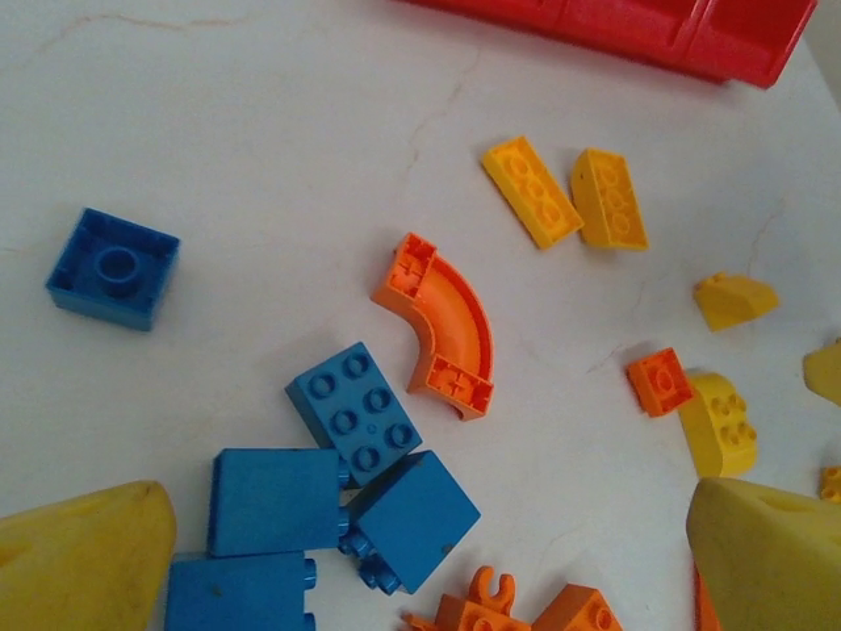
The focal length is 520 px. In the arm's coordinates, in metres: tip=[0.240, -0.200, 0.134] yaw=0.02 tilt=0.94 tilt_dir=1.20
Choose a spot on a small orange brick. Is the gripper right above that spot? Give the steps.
Small orange brick: at (659, 380)
Going straight down, the gripper lands at: (305, 518)
Offset right in the picture ≈ 0.196 m
Offset up in the picture ≈ 0.072 m
Picture right, in the arm's axes = (cos(yaw), sin(yaw)) = (cos(0.02), sin(0.02)) = (1.000, 0.020)
Picture up, in the arm's axes = (-sin(yaw), cos(yaw)) = (-0.020, 1.000)
Move = offset right × picture right + offset up × picture up = 0.196 × (1.000, 0.020) + 0.072 × (-0.020, 1.000) = (0.195, 0.076) m
New position = tip + move = (0.240, -0.200) + (0.195, 0.076) = (0.435, -0.124) m
Distance to move = √(0.195² + 0.076²) = 0.209 m
Lined up (within 0.02 m)? 0.209 ≥ 0.02, so no
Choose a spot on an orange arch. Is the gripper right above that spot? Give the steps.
Orange arch: at (422, 288)
Going straight down, the gripper lands at: (305, 518)
Offset right in the picture ≈ 0.050 m
Offset up in the picture ≈ 0.099 m
Picture right, in the arm's axes = (cos(yaw), sin(yaw)) = (cos(0.02), sin(0.02)) = (1.000, 0.020)
Picture up, in the arm's axes = (-sin(yaw), cos(yaw)) = (-0.020, 1.000)
Move = offset right × picture right + offset up × picture up = 0.050 × (1.000, 0.020) + 0.099 × (-0.020, 1.000) = (0.048, 0.100) m
New position = tip + move = (0.240, -0.200) + (0.048, 0.100) = (0.288, -0.100) m
Distance to move = √(0.048² + 0.100²) = 0.111 m
Lined up (within 0.02 m)? 0.111 ≥ 0.02, so no
